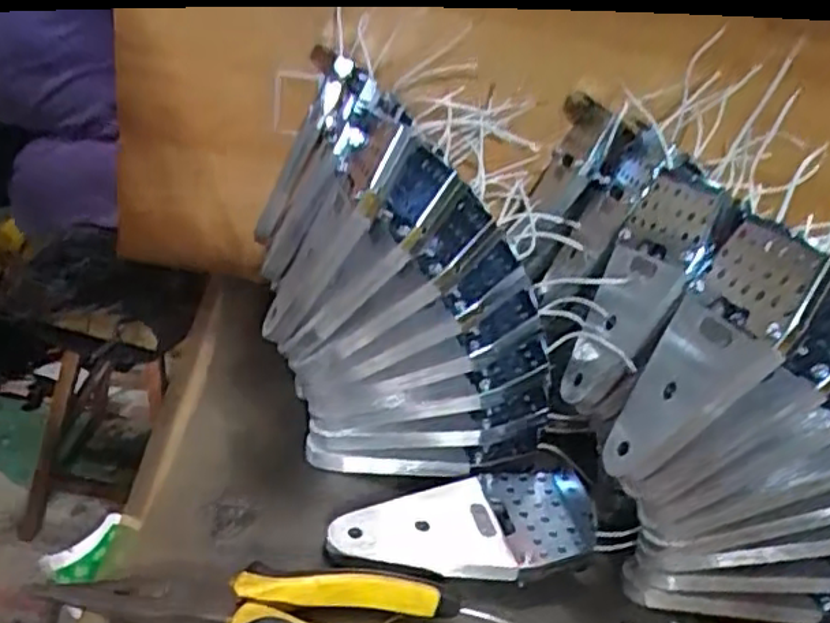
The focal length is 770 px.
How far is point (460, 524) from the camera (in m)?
0.410
